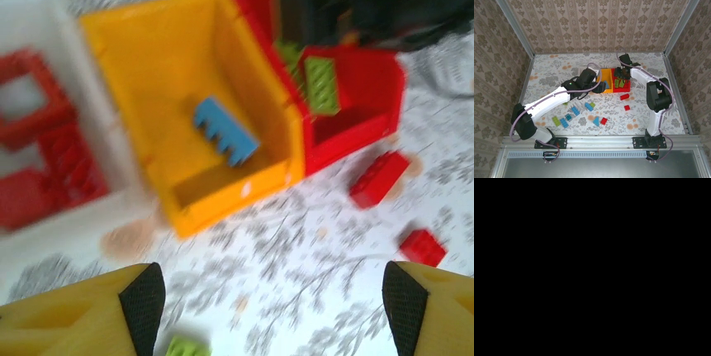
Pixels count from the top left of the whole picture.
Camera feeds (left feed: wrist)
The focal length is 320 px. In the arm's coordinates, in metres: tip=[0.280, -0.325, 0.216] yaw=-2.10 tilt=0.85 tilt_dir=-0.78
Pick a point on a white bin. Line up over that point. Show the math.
White bin: at (50, 35)
Going straight down, the gripper lands at: (210, 280)
Error right in the picture ≈ -0.144 m
Error up in the picture ≈ 0.187 m
Picture right, in the arm's axes = (cos(yaw), sin(yaw)) = (cos(-2.10), sin(-2.10)) = (-0.505, -0.863)
Picture up, in the arm's axes = (-sin(yaw), cos(yaw)) = (0.863, -0.505)
Move = error right × picture right + error up × picture up = -0.144 × (-0.505, -0.863) + 0.187 × (0.863, -0.505) = (0.234, 0.030) m
New position = tip + move = (0.280, -0.325) + (0.234, 0.030) = (0.514, -0.295) m
Distance to move = √(0.234² + 0.030²) = 0.236 m
Already lined up (within 0.02 m)? 0.236 ≥ 0.02, so no
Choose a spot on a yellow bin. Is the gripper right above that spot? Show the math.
Yellow bin: at (166, 53)
Going straight down, the gripper lands at: (210, 280)
Error right in the picture ≈ -0.055 m
Error up in the picture ≈ 0.202 m
Picture right, in the arm's axes = (cos(yaw), sin(yaw)) = (cos(-2.10), sin(-2.10)) = (-0.505, -0.863)
Picture up, in the arm's axes = (-sin(yaw), cos(yaw)) = (0.863, -0.505)
Move = error right × picture right + error up × picture up = -0.055 × (-0.505, -0.863) + 0.202 × (0.863, -0.505) = (0.202, -0.055) m
New position = tip + move = (0.280, -0.325) + (0.202, -0.055) = (0.482, -0.380) m
Distance to move = √(0.202² + (-0.055)²) = 0.209 m
Lined up (within 0.02 m)? 0.209 ≥ 0.02, so no
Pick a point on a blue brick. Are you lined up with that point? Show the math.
Blue brick: at (224, 130)
Going straight down, the gripper lands at: (210, 280)
Error right in the picture ≈ 0.003 m
Error up in the picture ≈ 0.123 m
Picture right, in the arm's axes = (cos(yaw), sin(yaw)) = (cos(-2.10), sin(-2.10)) = (-0.505, -0.863)
Picture up, in the arm's axes = (-sin(yaw), cos(yaw)) = (0.863, -0.505)
Move = error right × picture right + error up × picture up = 0.003 × (-0.505, -0.863) + 0.123 × (0.863, -0.505) = (0.105, -0.065) m
New position = tip + move = (0.280, -0.325) + (0.105, -0.065) = (0.385, -0.390) m
Distance to move = √(0.105² + (-0.065)²) = 0.123 m
Lined up (within 0.02 m)? 0.123 ≥ 0.02, so no
